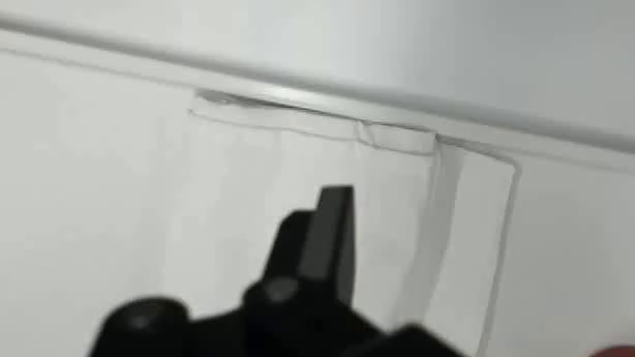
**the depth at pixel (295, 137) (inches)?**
~18.0 inches

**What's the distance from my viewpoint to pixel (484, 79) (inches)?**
~18.2 inches

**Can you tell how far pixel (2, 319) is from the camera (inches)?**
~20.8 inches

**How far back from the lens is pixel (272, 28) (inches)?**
~18.5 inches

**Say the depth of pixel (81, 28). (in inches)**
~18.9 inches

